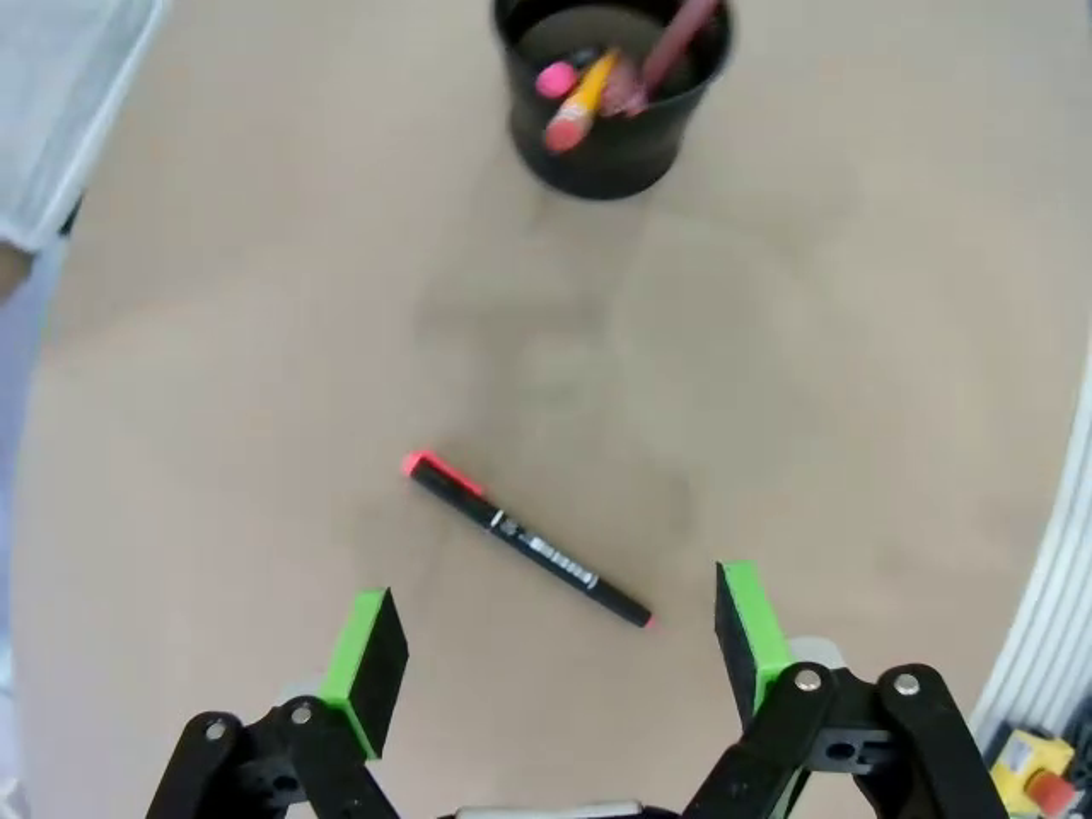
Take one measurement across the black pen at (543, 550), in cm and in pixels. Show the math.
True span ≈ 13.7 cm
Edge pixels: (407, 456), (651, 625)
Span in the image = √((651 - 407)² + (625 - 456)²) = 297 px
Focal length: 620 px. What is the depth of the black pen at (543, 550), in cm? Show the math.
Depth = focal length × true span / span in the image = 620 × 13.7 / 297 = 28.6 cm
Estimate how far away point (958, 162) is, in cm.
27.1
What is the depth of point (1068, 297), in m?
0.274
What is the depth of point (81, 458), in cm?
28.1
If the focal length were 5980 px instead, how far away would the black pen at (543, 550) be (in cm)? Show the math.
Depth = focal length × true span / span in the image = 5980 × 13.7 / 297 = 275.8 cm
